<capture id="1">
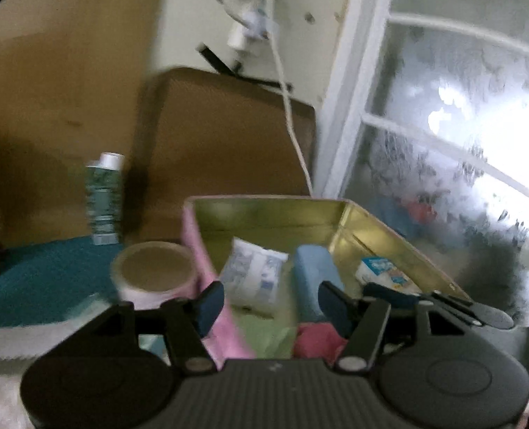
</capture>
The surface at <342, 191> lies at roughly 58.7 cm from the camera.
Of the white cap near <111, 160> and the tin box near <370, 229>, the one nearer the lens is the white cap.
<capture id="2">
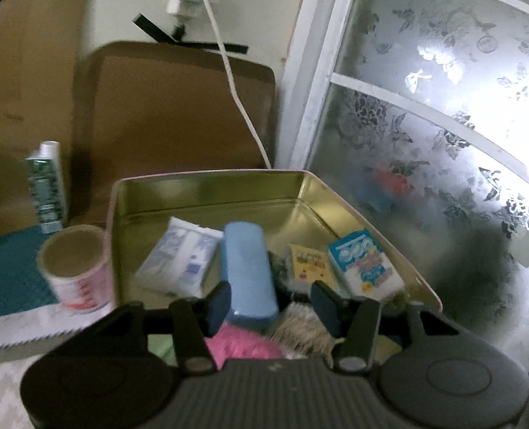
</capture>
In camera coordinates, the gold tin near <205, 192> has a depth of 35.3 cm.
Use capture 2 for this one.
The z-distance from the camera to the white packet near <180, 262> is 26.3 cm.
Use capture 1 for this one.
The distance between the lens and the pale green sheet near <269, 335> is 22.3 cm.
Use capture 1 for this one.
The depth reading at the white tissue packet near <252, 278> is 29.4 cm.
